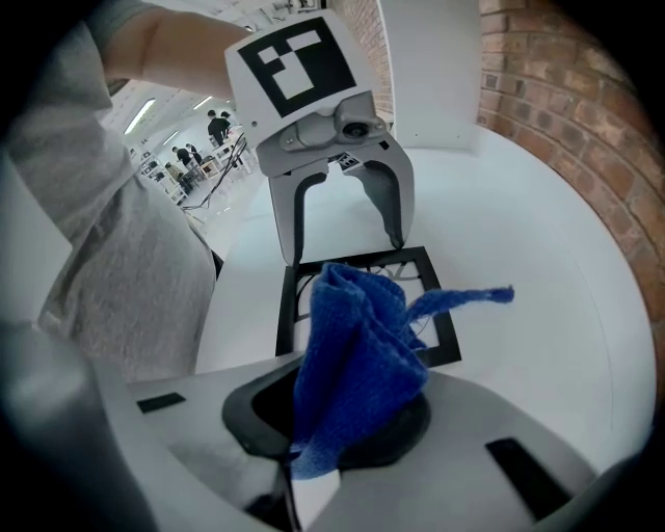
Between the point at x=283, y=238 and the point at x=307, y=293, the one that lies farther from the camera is the point at x=307, y=293.
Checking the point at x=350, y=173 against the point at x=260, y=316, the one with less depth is the point at x=350, y=173.
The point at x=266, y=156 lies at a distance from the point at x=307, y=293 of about 12.9 centimetres.
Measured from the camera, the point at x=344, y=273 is 10.3 centimetres away.
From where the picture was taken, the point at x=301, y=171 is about 11.1 centimetres away.
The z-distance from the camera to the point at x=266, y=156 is 9.9 centimetres.
